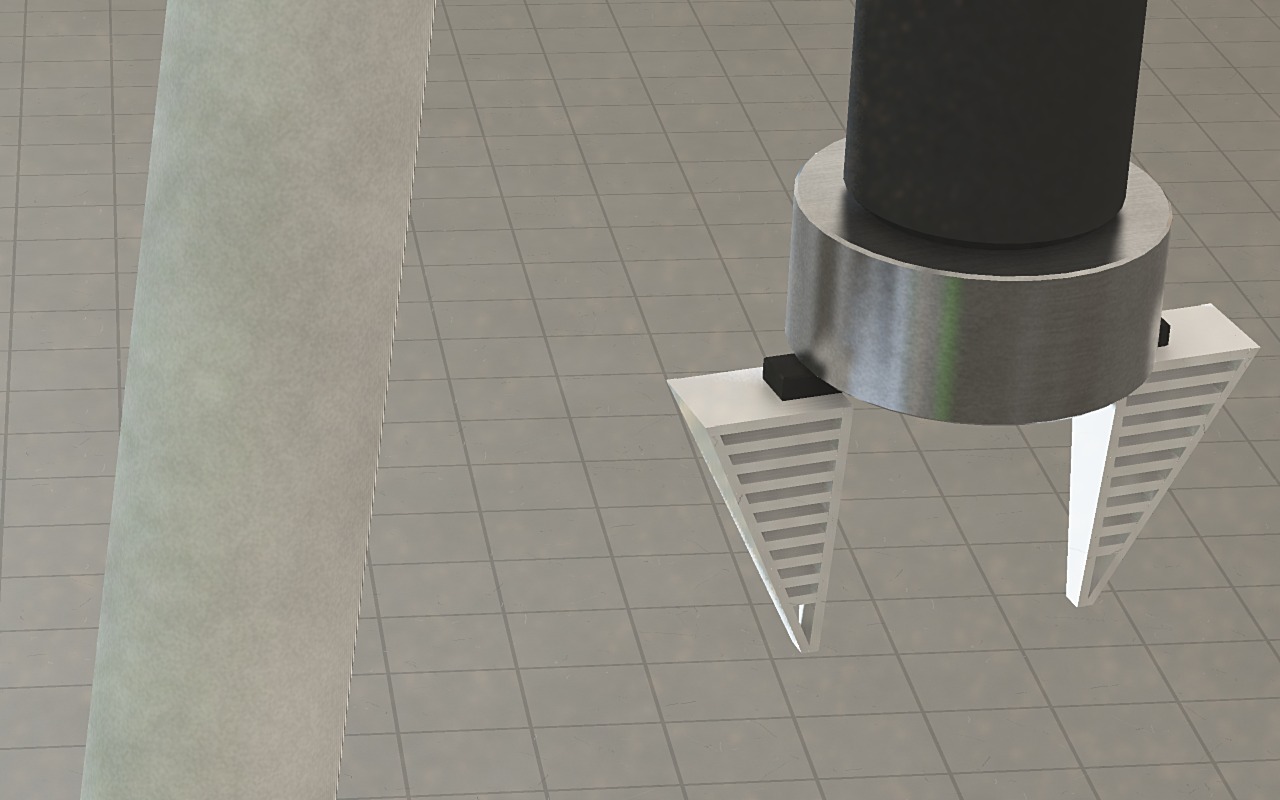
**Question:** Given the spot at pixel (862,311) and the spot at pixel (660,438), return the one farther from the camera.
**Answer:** the spot at pixel (660,438)

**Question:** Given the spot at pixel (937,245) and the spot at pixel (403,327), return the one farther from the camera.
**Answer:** the spot at pixel (403,327)

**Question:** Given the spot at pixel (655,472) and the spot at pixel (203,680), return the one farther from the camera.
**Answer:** the spot at pixel (655,472)

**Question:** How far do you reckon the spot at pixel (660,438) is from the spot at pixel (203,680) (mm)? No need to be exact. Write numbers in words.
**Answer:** nine hundred four millimetres

